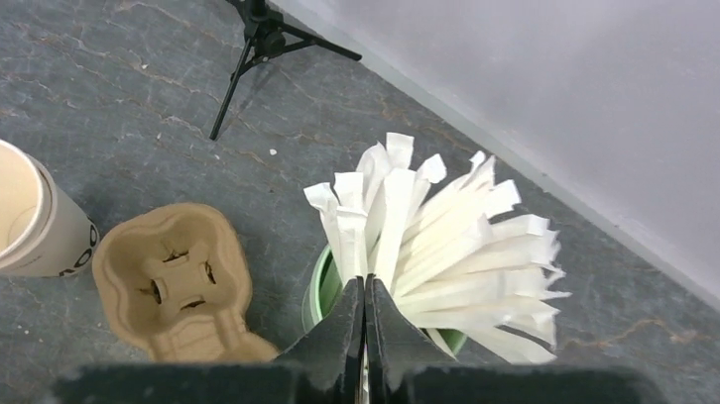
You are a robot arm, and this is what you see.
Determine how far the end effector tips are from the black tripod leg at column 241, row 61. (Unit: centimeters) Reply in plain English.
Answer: Distance from the claw tips to the black tripod leg at column 241, row 61 is estimated at 34.4 cm.
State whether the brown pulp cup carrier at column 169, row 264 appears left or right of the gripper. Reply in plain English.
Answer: The brown pulp cup carrier at column 169, row 264 lies to the gripper's left.
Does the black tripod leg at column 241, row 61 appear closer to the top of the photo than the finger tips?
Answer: Yes.
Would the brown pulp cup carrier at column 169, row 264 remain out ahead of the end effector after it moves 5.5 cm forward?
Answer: Yes.
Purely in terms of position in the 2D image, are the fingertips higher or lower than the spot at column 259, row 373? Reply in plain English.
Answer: In the 2D image, the fingertips appear higher than the spot at column 259, row 373.
